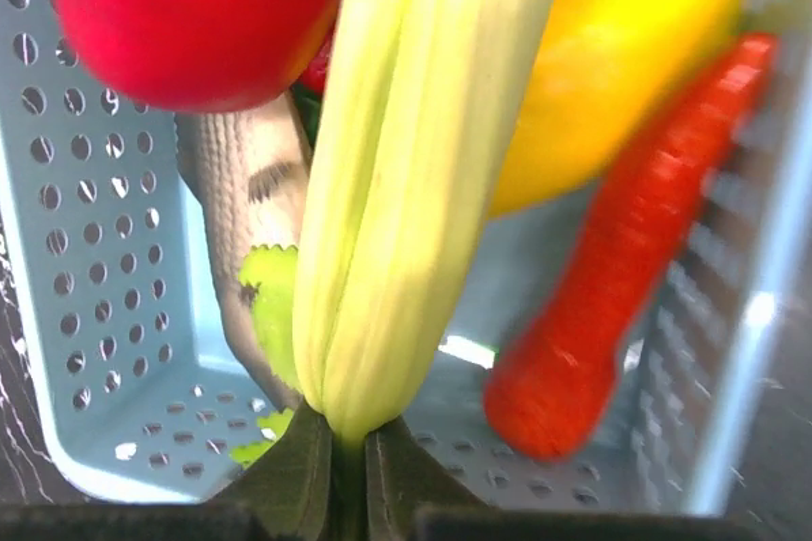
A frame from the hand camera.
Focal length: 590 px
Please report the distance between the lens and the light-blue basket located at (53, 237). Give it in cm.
approx. 19.7 centimeters
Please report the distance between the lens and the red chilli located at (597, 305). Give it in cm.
approx. 16.5 centimeters
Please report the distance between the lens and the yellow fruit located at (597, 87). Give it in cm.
approx. 14.1 centimeters
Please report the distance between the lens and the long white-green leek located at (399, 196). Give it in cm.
approx. 9.2 centimeters
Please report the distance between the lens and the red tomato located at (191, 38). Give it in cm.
approx. 11.4 centimeters
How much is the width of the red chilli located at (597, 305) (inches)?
approx. 1.0 inches
